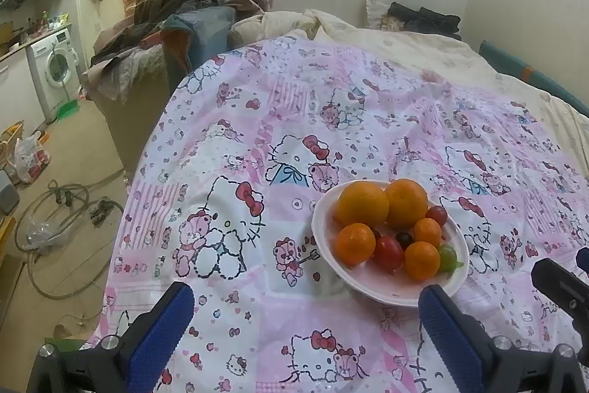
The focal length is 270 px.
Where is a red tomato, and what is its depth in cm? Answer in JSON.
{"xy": [389, 254], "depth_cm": 27.4}
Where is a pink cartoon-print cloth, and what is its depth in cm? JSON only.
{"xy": [288, 374], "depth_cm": 19.2}
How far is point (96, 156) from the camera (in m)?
1.11
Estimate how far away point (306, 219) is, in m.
0.31
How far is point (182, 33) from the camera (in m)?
0.36
